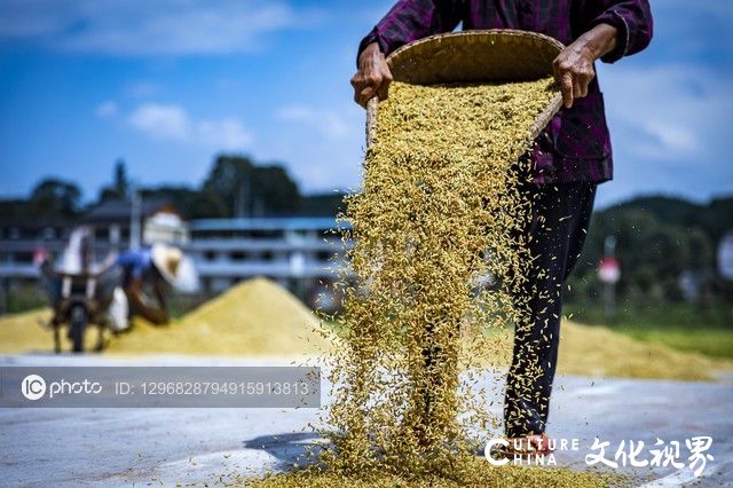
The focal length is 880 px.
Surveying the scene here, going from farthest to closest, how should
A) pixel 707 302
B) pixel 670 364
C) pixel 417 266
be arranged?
pixel 707 302, pixel 670 364, pixel 417 266

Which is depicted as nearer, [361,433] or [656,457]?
[361,433]

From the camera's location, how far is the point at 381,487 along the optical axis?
98.8 inches

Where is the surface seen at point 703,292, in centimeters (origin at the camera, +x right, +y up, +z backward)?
(1509, -218, -3944)

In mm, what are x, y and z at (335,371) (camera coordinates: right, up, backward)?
(-95, -384, -2650)

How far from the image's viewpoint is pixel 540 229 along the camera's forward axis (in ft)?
10.3

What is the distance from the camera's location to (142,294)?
11.1 m

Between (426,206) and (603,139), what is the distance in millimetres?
884

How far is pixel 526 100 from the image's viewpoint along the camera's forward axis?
9.89 ft

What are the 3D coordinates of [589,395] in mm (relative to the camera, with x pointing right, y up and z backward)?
(1398, -952, -5531)

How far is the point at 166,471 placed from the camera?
283cm

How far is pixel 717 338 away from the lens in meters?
18.9

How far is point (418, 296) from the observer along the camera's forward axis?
263 cm

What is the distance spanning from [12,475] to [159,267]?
8.56 metres

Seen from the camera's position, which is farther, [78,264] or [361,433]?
[78,264]

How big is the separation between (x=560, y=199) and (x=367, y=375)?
99 centimetres

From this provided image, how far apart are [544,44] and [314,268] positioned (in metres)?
60.1

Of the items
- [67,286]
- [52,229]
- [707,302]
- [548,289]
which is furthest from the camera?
[52,229]

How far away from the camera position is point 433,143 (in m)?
2.86

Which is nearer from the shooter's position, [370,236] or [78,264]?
[370,236]

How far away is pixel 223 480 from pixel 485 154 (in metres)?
1.29

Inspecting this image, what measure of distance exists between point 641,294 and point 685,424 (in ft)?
147

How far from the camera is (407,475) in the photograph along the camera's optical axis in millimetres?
2662
